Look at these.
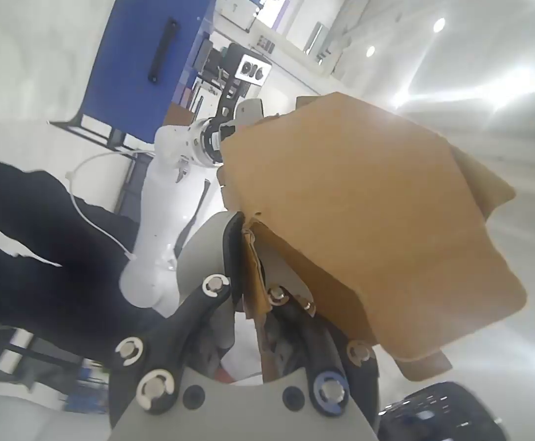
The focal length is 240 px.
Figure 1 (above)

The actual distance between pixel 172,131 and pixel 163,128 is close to 0.02 metres.
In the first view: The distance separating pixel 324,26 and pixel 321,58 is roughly 0.72 metres.
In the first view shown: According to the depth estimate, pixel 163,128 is 0.40 metres from the camera.
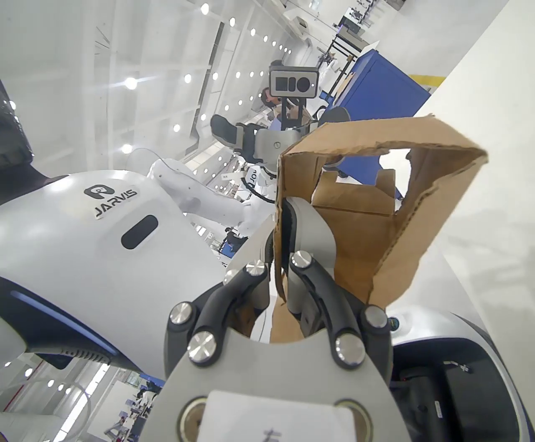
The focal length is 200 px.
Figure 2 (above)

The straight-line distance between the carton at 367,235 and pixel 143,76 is 4.61 metres.
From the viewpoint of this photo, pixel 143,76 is 3.33 metres away.
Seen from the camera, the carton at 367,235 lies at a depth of 0.16 metres.
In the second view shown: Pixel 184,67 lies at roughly 4.03 metres from the camera.
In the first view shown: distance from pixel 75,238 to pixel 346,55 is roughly 6.98 metres
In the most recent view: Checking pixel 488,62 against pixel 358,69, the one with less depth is pixel 488,62.
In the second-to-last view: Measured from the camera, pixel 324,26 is 5.70 metres away.
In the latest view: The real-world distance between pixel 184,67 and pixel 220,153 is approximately 2.30 metres.
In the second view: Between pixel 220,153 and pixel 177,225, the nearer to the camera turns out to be pixel 177,225.
